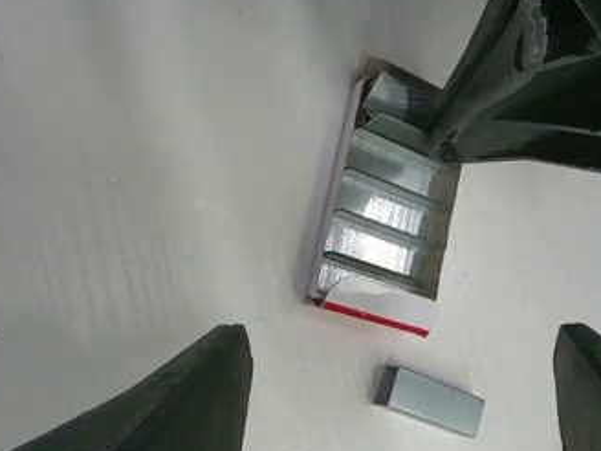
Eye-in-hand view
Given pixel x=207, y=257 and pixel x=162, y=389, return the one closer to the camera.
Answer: Pixel x=162, y=389
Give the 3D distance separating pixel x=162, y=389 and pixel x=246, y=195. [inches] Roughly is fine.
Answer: 4 inches
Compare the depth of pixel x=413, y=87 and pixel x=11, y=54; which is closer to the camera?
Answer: Pixel x=11, y=54
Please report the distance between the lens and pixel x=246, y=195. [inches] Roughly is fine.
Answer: 9 inches
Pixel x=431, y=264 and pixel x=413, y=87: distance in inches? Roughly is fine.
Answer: 2 inches
